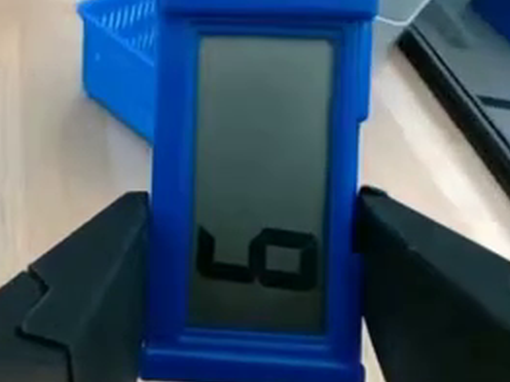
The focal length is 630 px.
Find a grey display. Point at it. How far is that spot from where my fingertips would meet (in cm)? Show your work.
Where the fingertips would meet: pixel (249, 213), depth: about 10.9 cm
Grey display: pixel (265, 75), depth: about 9.6 cm
Forward = object depth - fingertip depth = 9.6 - 10.9 = -1.3 cm
Right of the fingertips: about 0.1 cm
Down from the fingertips: about -2.3 cm
Distance = sqrt(forward^2 + right^2 + down^2) = sqrt((-1.3)^2 + 0.1^2 + (-2.3)^2) = 2.6 cm
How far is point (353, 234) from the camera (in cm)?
9.6
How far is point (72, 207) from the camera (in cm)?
30.9
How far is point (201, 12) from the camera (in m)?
0.09
